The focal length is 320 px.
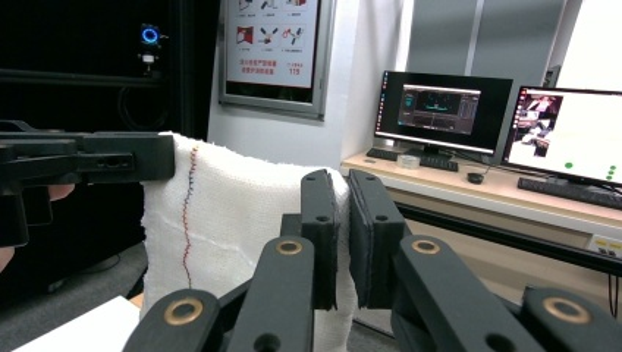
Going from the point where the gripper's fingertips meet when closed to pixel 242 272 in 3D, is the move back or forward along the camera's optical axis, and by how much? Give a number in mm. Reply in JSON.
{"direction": "forward", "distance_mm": 53}

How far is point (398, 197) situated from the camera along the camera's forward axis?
1360 mm

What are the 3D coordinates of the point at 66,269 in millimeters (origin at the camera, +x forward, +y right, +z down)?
(1522, -1172, 451)

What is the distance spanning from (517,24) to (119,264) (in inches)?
95.85

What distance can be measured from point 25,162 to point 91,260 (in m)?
1.841

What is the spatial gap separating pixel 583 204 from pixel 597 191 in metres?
0.205

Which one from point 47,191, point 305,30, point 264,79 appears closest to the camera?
point 47,191

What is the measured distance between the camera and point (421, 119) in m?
1.649

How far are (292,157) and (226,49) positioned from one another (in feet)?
2.186

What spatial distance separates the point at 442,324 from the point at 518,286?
1.468 meters

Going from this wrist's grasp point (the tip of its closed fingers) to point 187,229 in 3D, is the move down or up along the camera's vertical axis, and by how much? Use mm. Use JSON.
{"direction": "down", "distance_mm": 23}

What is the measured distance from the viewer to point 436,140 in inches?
64.15

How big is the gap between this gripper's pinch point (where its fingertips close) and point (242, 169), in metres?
0.064

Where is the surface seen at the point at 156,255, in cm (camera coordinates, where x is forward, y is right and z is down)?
(18.8, -9.1, 4.8)

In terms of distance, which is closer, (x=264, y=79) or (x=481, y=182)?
(x=481, y=182)

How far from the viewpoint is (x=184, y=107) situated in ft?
4.801

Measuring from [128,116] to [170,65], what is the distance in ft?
0.976

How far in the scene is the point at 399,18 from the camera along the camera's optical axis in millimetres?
1771

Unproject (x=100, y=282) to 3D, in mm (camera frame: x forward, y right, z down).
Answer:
(1638, -1087, 553)

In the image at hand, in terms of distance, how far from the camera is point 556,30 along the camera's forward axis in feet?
4.810

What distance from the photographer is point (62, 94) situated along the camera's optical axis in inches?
47.36

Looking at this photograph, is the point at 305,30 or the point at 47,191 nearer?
the point at 47,191

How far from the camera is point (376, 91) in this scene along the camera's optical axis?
1.690 m

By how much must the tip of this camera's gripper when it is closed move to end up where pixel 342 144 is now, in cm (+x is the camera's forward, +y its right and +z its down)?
(132.3, 13.6, -14.6)

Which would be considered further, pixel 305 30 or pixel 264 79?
pixel 264 79

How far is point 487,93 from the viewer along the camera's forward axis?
147.6cm

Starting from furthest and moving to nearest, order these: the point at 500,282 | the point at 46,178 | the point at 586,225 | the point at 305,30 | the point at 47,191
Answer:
the point at 305,30, the point at 500,282, the point at 586,225, the point at 47,191, the point at 46,178
